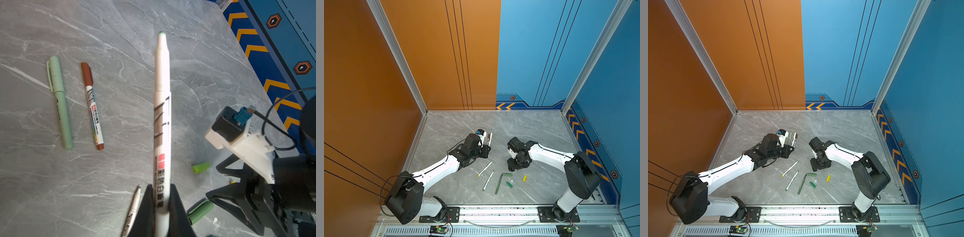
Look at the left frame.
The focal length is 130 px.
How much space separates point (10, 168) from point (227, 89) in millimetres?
479

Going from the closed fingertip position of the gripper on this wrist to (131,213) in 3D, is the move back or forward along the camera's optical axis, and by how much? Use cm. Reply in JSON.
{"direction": "forward", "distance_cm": 9.9}

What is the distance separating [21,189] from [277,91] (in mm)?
776

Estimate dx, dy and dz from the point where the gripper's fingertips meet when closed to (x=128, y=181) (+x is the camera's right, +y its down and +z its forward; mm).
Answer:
(-49, 44, 117)

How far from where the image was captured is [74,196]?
0.592 feet

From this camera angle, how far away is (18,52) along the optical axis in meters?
0.203

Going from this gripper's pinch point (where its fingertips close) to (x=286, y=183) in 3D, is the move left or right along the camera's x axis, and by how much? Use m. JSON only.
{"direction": "right", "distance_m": 0.147}

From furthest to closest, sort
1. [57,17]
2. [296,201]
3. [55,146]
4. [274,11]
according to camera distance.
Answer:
[274,11] → [57,17] → [55,146] → [296,201]

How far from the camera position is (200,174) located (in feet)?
0.893

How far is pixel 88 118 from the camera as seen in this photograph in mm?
216

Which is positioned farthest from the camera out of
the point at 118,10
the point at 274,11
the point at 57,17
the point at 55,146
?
the point at 274,11

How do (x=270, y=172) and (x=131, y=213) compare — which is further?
(x=131, y=213)

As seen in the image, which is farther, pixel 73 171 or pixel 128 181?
pixel 128 181

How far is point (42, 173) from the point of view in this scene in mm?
175

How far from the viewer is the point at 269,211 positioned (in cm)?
14.6

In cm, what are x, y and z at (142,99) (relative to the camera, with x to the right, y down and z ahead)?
(-3.2, -3.7, 26.7)

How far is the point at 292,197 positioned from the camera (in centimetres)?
14.7

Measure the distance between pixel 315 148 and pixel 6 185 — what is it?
309 mm

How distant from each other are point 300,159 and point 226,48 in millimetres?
443

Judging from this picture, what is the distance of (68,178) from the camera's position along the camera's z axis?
0.183m

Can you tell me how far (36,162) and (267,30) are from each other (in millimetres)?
778

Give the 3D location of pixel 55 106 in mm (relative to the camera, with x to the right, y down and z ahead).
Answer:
(-153, -17, 202)

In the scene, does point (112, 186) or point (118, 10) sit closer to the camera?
point (112, 186)

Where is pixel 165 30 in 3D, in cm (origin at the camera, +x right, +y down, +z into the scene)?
(2.1, -22.7, 36.1)

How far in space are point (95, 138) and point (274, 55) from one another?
2.263 feet

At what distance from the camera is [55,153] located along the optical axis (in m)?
0.186

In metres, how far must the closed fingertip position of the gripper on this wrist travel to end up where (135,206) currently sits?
0.134
